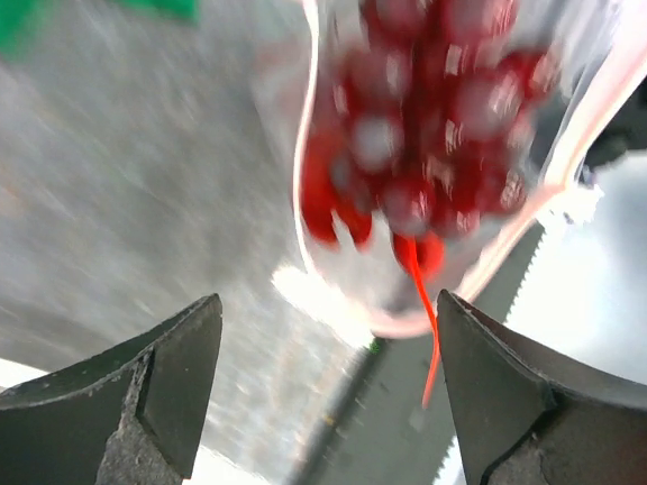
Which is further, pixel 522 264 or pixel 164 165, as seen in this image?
pixel 522 264

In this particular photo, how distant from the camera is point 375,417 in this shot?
1.305 feet

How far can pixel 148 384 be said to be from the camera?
0.09 meters

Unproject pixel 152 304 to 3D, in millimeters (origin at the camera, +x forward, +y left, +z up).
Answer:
(338, 131, -48)

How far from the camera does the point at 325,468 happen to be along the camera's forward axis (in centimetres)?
37.5

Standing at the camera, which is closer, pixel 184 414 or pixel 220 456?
pixel 184 414

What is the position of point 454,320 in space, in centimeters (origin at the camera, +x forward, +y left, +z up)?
(12.6, -3.8, -2.3)

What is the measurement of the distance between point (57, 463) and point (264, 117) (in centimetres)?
36.0

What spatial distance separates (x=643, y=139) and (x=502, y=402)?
412 millimetres

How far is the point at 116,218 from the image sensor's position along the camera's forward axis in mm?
336

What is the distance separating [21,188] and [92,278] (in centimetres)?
8.0

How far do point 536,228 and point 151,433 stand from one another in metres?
0.50

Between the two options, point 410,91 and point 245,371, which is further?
point 245,371

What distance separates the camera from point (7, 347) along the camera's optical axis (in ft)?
0.98

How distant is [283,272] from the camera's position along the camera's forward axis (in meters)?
0.38

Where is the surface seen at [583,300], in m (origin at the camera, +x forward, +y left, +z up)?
(0.523, -0.316, -0.070)

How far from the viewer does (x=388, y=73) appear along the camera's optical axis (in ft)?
0.51

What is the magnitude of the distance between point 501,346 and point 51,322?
1.044 feet

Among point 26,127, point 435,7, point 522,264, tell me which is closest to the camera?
point 435,7

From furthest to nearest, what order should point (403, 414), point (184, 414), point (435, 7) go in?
point (403, 414) > point (435, 7) > point (184, 414)

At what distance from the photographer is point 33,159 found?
1.047ft

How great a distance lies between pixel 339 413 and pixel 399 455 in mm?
72

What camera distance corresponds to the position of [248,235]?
0.37 metres
